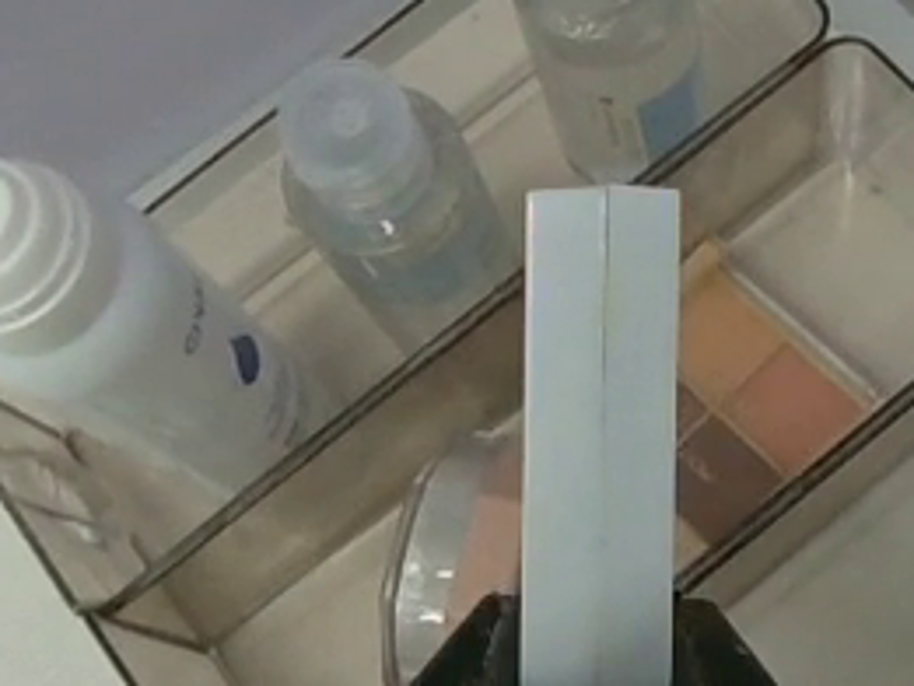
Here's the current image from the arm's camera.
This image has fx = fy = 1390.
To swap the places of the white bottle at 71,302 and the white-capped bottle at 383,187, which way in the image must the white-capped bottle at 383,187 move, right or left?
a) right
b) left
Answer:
b) left
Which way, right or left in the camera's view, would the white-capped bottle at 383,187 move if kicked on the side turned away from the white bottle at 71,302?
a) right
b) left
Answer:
b) left
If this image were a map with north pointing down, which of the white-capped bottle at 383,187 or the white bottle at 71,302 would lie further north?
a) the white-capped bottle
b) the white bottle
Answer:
b) the white bottle
